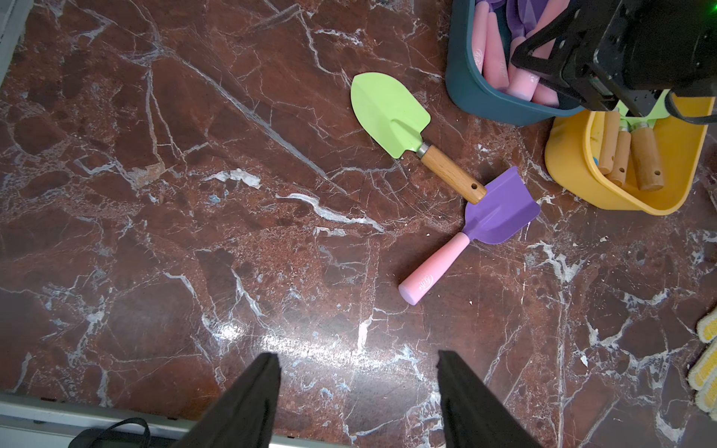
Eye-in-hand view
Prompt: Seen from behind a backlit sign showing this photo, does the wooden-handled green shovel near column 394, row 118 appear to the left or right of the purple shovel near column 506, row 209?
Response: right

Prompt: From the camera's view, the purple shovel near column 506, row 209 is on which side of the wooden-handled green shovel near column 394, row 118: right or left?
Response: right

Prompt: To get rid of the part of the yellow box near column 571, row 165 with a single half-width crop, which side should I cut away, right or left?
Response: right

